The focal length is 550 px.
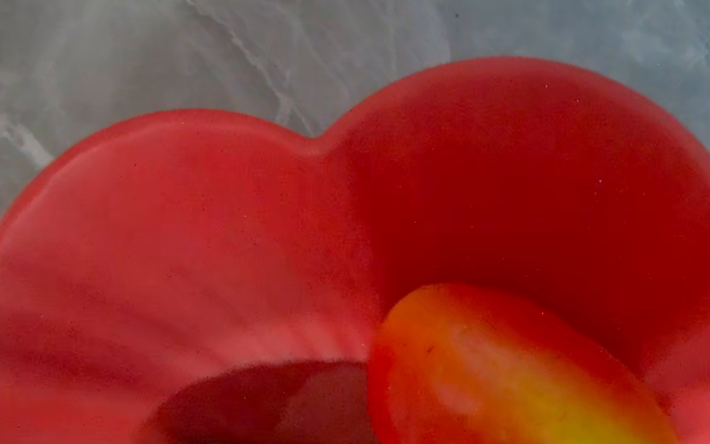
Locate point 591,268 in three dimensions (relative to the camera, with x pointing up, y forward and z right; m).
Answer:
(-0.009, 0.110, 0.050)

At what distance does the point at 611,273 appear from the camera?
10.8cm

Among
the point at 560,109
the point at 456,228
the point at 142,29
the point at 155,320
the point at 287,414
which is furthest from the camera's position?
the point at 142,29

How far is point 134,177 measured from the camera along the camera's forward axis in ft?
0.405

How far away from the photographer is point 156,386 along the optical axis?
0.151m

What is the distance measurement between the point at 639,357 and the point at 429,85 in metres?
0.072

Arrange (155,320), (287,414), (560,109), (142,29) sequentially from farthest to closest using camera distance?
1. (142,29)
2. (287,414)
3. (155,320)
4. (560,109)

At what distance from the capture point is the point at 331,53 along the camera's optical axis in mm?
168

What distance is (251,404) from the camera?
16.0cm

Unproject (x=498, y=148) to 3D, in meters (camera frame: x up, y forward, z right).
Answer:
(0.014, 0.107, 0.029)

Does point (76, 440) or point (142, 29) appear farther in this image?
point (142, 29)

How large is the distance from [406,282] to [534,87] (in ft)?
0.172

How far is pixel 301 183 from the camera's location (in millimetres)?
117

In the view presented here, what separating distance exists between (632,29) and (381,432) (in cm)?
11.8

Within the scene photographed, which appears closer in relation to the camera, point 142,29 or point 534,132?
point 534,132

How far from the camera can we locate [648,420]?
101 millimetres

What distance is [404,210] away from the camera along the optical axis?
0.120 m

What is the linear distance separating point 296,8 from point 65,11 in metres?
0.072

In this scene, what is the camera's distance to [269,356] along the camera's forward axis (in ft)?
0.495

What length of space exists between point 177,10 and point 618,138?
0.138 metres

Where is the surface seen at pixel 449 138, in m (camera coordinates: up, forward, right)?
(0.015, 0.109, 0.019)

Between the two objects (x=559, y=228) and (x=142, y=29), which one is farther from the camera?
(x=142, y=29)

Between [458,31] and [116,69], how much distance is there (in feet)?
0.336
